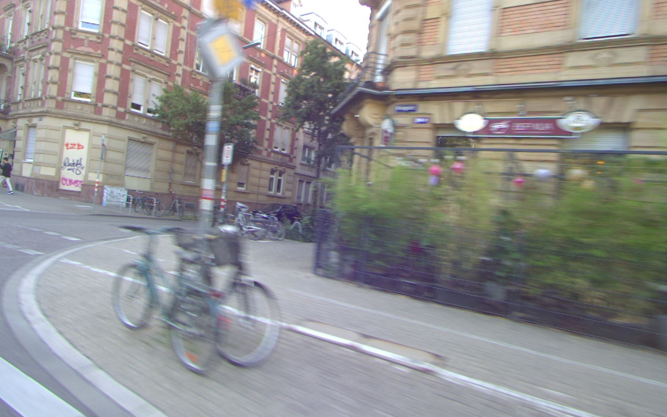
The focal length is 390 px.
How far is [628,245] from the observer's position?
5.40 meters

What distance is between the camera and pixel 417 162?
8.34 m

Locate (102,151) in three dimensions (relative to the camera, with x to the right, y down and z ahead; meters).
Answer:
(-10.15, -2.42, 16.74)

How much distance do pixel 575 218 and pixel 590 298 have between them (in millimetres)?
1087

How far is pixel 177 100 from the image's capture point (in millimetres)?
20167

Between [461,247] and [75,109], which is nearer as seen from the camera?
[461,247]

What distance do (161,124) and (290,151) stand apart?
40.0ft

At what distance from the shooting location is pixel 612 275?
544 centimetres

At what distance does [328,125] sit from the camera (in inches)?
634

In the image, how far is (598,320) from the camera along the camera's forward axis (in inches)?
215

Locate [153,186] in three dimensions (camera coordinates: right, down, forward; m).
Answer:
(-10.85, -1.25, 23.02)

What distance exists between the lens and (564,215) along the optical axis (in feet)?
18.8

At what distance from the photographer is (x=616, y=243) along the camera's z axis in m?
5.40

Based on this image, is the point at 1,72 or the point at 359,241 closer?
the point at 359,241

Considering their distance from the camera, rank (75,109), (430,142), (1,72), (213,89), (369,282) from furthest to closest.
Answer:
(1,72) > (75,109) > (430,142) > (369,282) > (213,89)

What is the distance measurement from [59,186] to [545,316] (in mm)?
23001

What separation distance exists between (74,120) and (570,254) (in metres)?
23.0

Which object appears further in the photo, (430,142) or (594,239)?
(430,142)

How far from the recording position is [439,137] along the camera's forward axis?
1066 centimetres

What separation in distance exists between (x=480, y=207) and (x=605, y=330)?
7.43 feet

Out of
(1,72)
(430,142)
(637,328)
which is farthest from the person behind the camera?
(1,72)

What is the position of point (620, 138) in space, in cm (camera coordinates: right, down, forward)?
(595, -140, 835)

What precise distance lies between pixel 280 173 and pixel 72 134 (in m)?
15.7
